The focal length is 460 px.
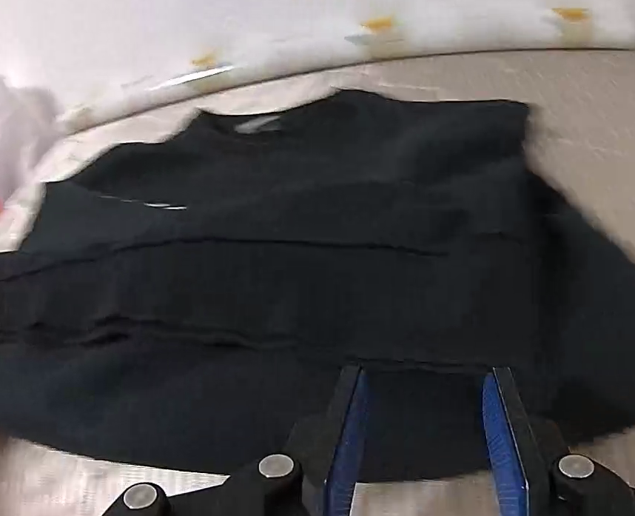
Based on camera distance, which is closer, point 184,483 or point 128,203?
point 184,483

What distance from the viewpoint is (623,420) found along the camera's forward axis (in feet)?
0.505

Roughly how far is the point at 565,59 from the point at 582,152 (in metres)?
0.230

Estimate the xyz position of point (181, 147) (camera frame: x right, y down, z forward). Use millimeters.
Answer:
(-140, -108, 434)

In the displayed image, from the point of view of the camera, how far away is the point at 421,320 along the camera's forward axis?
201mm

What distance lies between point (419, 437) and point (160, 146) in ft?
1.288

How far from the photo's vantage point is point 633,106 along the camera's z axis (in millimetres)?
341

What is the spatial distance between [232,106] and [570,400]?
49.2 cm

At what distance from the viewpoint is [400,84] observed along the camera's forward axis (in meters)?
0.459

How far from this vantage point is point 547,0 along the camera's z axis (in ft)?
1.574

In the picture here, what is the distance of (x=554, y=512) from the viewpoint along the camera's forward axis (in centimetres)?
6.1

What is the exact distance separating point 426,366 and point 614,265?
11.8 centimetres

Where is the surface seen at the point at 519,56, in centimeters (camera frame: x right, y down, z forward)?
(23.2, -24.8, 46.8)

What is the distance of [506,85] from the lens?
0.411 m

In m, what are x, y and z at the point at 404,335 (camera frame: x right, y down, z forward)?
(0.039, 0.035, 0.199)

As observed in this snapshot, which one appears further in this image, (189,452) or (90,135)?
(90,135)

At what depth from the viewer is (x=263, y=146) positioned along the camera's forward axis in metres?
0.405

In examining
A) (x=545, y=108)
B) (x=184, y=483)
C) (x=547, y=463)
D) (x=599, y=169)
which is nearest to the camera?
(x=547, y=463)

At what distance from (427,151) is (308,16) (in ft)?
1.175

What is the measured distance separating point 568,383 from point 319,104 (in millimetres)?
347

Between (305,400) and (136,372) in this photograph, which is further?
(136,372)

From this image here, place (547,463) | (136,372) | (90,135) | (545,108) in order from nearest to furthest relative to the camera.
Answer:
1. (547,463)
2. (136,372)
3. (545,108)
4. (90,135)

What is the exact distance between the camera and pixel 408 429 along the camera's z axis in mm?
174
